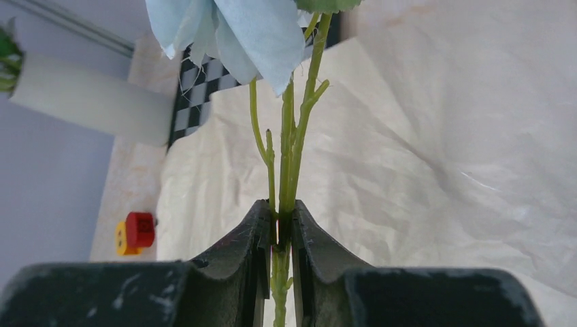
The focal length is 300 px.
I'm curious how wide the white vase is.
A: 18 mm B: 39 mm C: 83 mm

C

The white vase or the yellow block seen at [123, 250]: which one is nearer the camera?
A: the yellow block B: the white vase

B

Farther one, the red block seen at [139, 219] or the paper?
A: the red block B: the paper

A

